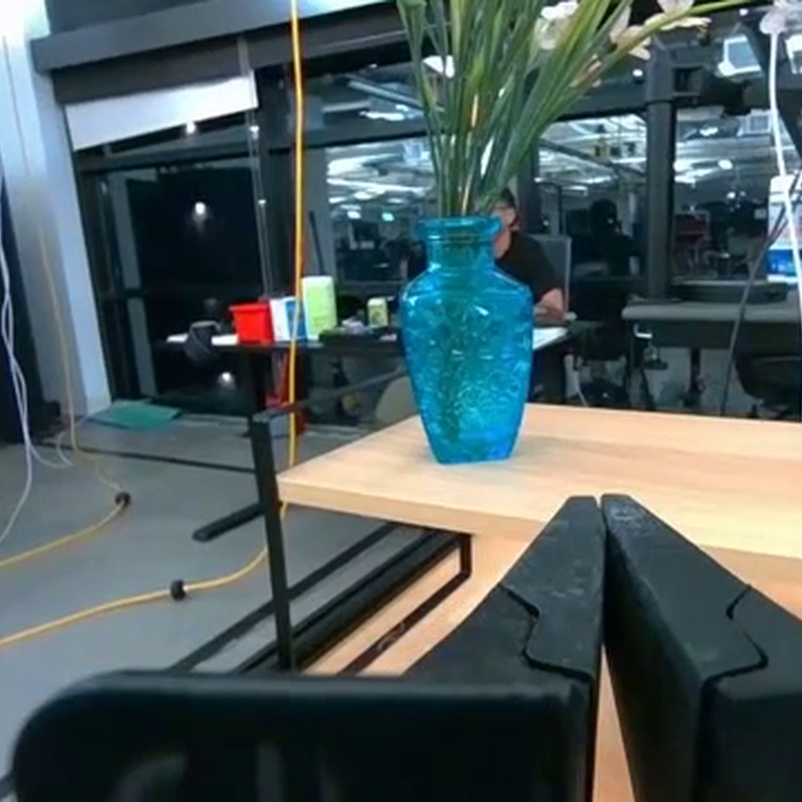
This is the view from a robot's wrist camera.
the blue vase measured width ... 6.8 centimetres.
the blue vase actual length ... 12.8 centimetres.
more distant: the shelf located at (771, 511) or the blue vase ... The blue vase.
